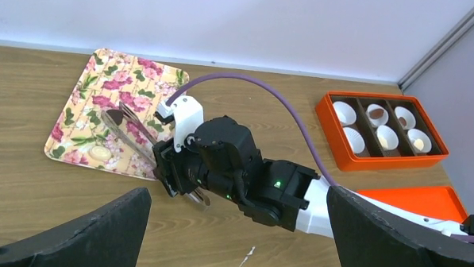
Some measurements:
Along the approach direction, how far is the small white scrap seen at [252, 249] past the fingertips?
Something like 14.7cm.
Relative to the hand, does the small white scrap seen at [252, 249] fall on the left or right?
It's right for the small white scrap seen at [252, 249].
